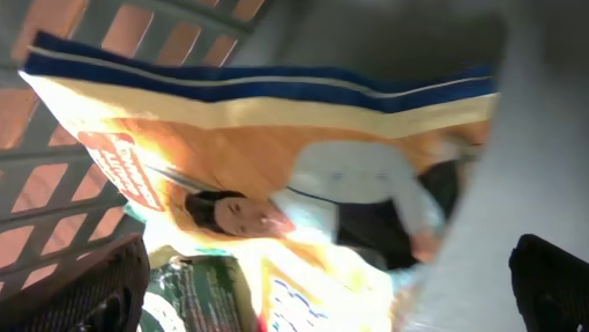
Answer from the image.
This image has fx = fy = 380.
**Question:** vertical offset of the green packet from the tool axis in the gripper's frame? A rough figure will do. Spell it out.
**Answer:** Down forty-three millimetres

**Question:** How far does the TCP still need to travel forward to reach the level of the green packet? A rough figure will do. Spell it out.
**Answer:** Twenty-three millimetres

**Question:** How far laterally do the gripper fingers have to travel to be aligned with the green packet? A rough figure will do. Spell it out.
**Answer:** Left forty-six millimetres

